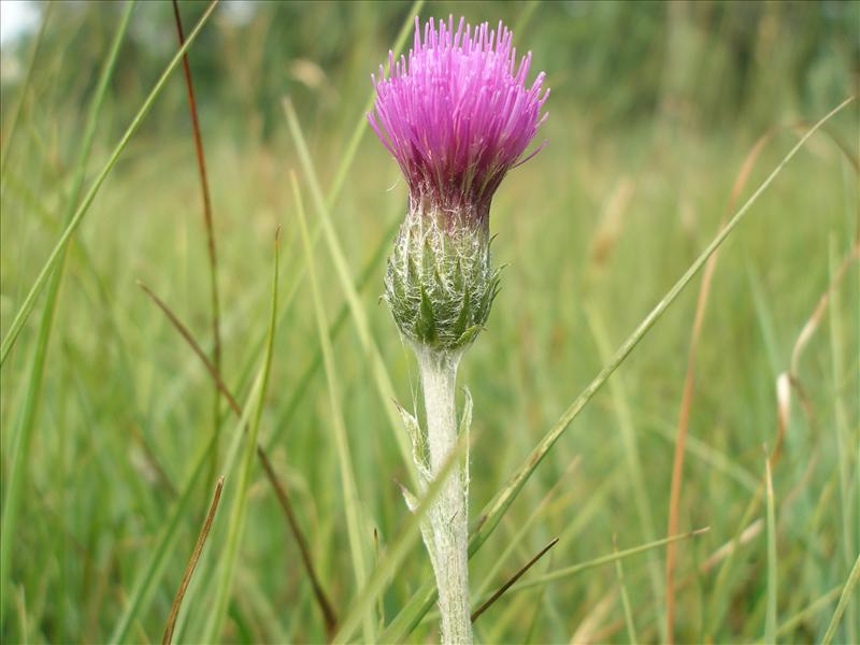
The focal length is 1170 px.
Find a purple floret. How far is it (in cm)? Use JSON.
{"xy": [458, 114], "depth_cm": 12.7}
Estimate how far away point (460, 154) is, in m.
0.13
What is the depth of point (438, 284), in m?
0.13
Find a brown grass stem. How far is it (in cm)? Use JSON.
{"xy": [263, 461], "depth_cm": 15.1}
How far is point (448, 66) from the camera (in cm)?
12.7
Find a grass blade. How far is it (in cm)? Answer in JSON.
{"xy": [352, 297], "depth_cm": 15.6}
